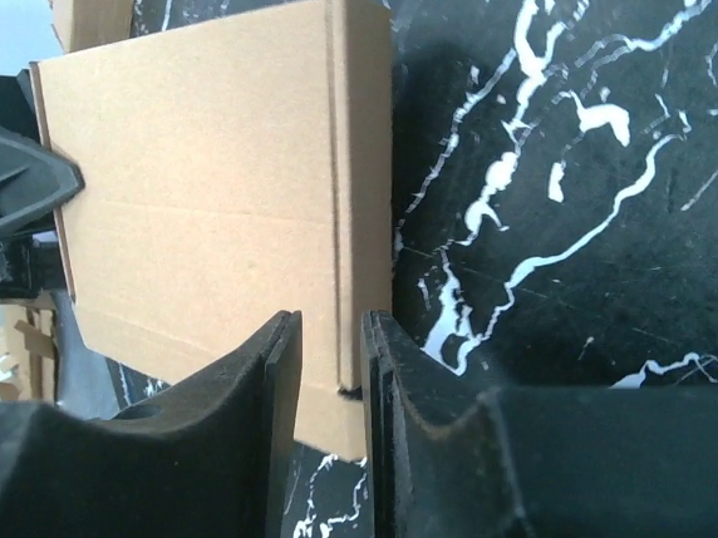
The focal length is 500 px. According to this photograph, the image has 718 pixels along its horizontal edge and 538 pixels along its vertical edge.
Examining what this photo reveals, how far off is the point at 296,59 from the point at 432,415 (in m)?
0.12

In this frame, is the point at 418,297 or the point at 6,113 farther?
the point at 6,113

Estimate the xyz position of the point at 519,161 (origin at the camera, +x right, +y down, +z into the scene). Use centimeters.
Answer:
(4.9, -3.3, 15.1)

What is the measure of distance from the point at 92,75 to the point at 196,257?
0.10 m

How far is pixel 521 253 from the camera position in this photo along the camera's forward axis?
15.2cm

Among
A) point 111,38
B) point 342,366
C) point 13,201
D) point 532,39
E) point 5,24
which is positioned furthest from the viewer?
point 5,24

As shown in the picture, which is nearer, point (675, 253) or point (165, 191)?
point (675, 253)

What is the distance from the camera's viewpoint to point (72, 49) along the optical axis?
45.3cm

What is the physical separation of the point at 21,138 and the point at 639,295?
29.6cm

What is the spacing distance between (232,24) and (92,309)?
0.624 ft

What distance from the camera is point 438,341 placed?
0.592 ft

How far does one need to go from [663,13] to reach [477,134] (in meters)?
0.06

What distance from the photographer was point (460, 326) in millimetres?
172

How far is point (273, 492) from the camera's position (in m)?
0.12

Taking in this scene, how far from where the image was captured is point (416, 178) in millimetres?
185

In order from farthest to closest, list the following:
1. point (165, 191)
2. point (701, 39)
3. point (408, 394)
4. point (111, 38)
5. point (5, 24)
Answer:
point (5, 24) > point (111, 38) > point (165, 191) > point (701, 39) > point (408, 394)

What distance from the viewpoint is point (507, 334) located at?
0.16m

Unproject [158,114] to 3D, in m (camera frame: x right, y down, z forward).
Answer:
(-0.082, -0.063, 0.200)

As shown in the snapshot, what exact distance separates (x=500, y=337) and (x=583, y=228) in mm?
44

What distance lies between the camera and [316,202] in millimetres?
160

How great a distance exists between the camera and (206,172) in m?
0.19

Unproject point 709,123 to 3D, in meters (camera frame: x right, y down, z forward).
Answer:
(0.081, -0.033, 0.112)

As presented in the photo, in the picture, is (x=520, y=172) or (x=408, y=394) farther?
(x=520, y=172)
